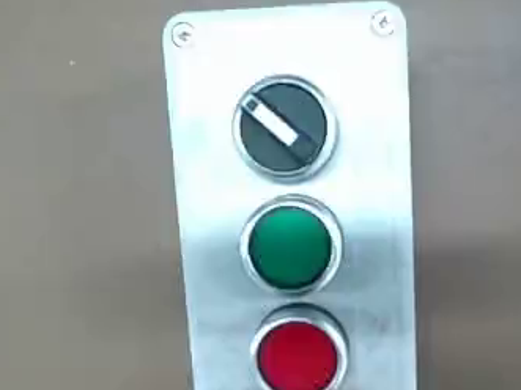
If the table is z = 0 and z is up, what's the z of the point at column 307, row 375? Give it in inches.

3.1

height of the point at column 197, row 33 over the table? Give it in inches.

2.6

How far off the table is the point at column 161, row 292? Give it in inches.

0.0

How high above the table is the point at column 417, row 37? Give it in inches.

0.0

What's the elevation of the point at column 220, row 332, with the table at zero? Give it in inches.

2.7

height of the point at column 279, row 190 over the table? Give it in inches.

2.7

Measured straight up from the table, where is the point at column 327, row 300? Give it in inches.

2.7

